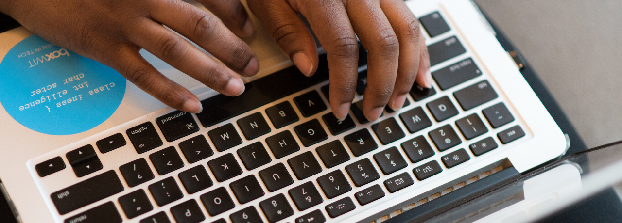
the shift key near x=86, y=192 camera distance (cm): 31
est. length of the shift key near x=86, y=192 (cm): 4
